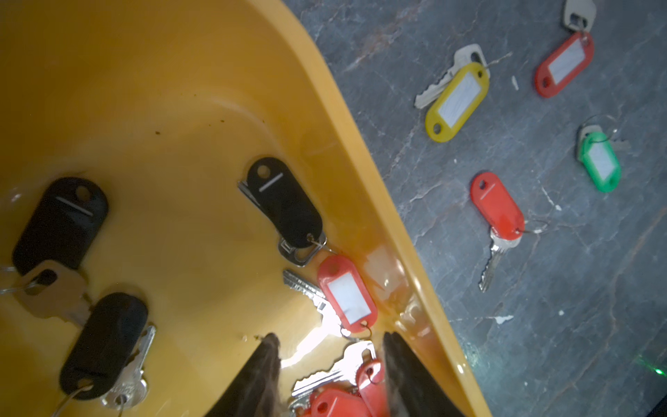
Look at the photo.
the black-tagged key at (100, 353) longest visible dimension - 51mm
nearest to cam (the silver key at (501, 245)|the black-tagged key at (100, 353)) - the black-tagged key
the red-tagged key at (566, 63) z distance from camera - 154mm
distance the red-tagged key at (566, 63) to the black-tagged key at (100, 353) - 305mm
